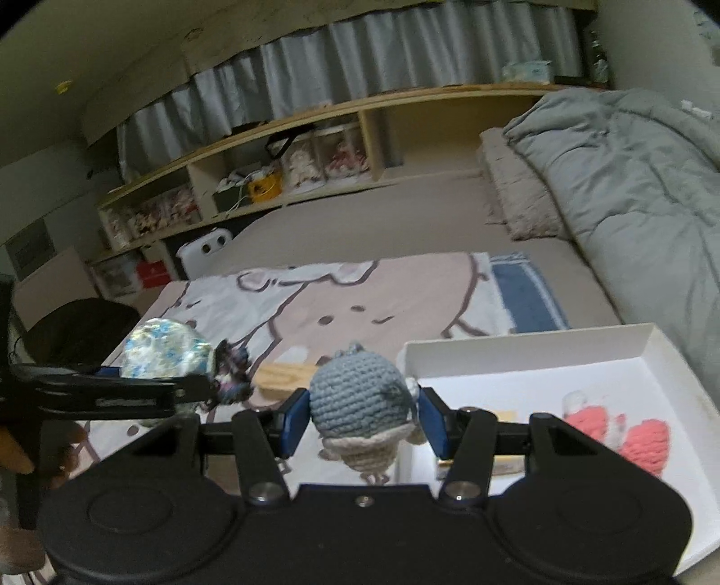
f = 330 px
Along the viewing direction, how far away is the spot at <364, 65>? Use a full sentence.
The distance from the camera to the spot at <364, 65> is 105.6 cm.
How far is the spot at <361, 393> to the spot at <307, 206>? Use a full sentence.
distance from the spot at <361, 393> to the spot at <307, 206> is roughly 102.2 cm
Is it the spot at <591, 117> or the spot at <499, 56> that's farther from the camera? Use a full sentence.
Comparing how far the spot at <591, 117> and the spot at <499, 56> are from the camera, the farther is the spot at <499, 56>.
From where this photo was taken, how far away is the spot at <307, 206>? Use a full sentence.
Along the camera's viewing axis, the spot at <307, 206> is 104.7 cm out.
